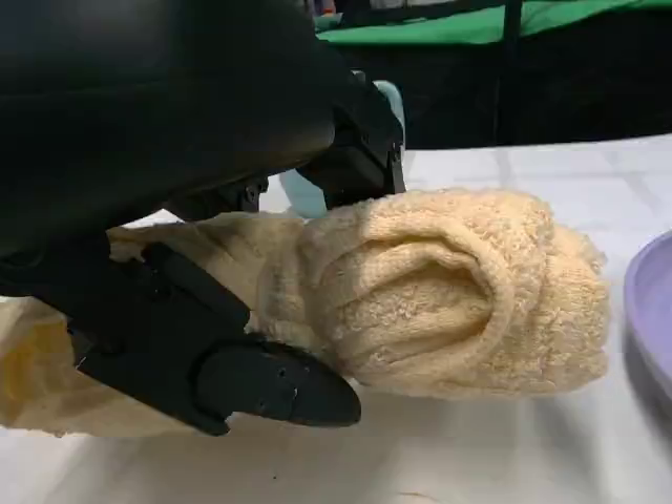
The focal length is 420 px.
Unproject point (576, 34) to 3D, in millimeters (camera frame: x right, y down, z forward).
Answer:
(347, -325, 602)

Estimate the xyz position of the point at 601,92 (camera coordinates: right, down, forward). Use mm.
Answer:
(395, -246, 622)

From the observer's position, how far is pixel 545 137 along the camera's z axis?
67.3 cm

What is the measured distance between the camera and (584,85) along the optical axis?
62.4 cm

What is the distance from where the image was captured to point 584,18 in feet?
1.95

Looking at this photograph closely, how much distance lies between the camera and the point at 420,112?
0.72 m

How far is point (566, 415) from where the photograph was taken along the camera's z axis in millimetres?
146

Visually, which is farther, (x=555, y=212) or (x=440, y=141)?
(x=440, y=141)

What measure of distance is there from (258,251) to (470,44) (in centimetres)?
67.0

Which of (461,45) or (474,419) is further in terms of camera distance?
(461,45)

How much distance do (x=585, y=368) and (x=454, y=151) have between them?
364 millimetres

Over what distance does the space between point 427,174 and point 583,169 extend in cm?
12.8

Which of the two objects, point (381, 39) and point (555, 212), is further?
point (381, 39)

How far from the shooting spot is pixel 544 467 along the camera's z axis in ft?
0.43

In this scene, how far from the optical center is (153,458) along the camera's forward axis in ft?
0.51

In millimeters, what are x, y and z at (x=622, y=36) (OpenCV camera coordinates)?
(402, -313, 586)

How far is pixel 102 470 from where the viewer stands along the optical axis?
154mm

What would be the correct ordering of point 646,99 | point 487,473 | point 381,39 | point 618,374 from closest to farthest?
point 487,473
point 618,374
point 646,99
point 381,39

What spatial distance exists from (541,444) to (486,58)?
25.76 inches

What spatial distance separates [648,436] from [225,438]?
149 mm

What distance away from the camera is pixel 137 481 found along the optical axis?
14.8 centimetres

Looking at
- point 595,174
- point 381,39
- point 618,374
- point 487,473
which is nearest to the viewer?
point 487,473

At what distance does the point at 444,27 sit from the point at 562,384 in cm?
73.0
